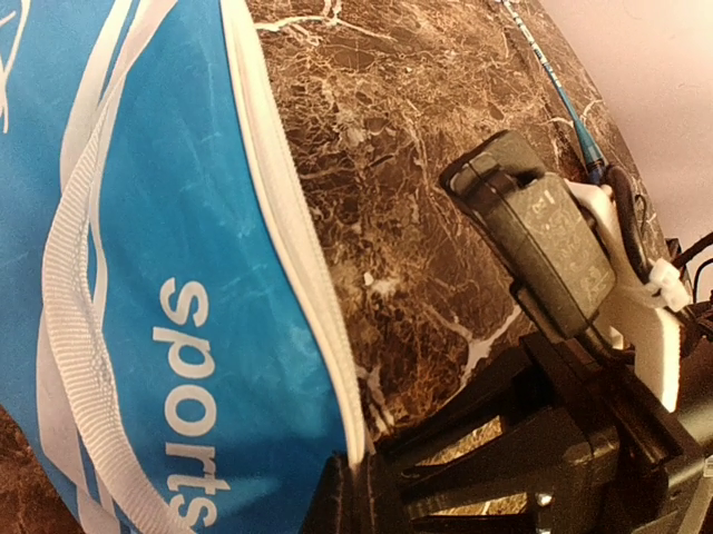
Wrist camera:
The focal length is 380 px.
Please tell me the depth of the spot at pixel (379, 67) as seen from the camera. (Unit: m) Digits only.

0.213

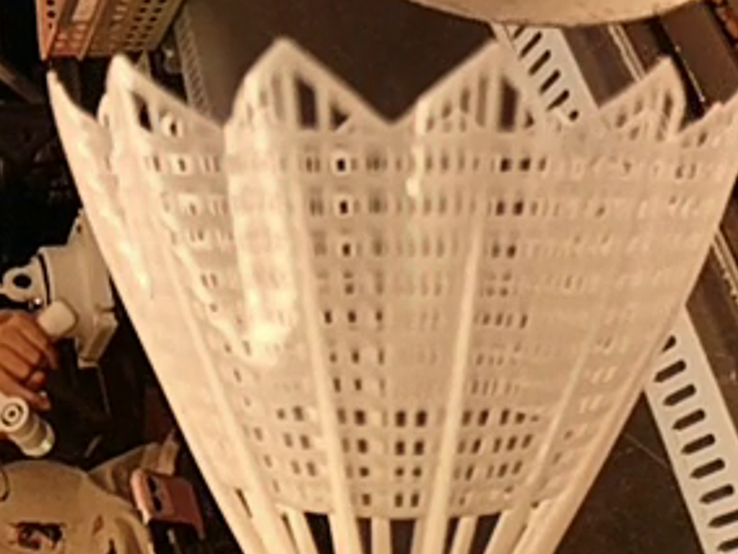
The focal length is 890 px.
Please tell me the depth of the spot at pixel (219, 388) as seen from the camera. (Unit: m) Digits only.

0.068

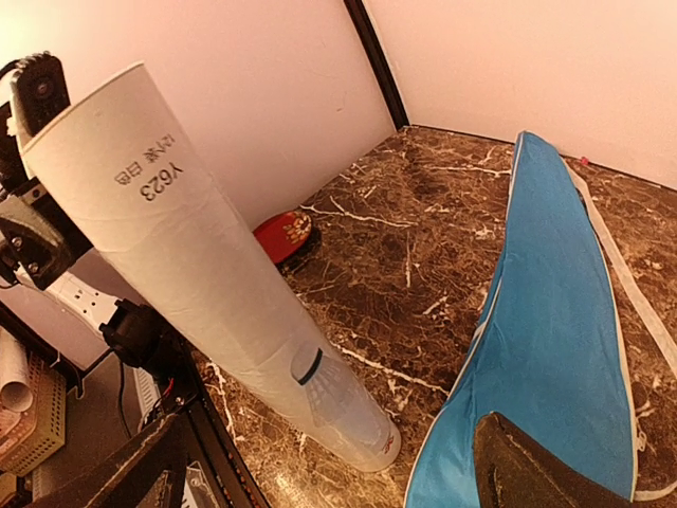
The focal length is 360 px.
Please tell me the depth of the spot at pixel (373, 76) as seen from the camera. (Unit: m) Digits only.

0.831

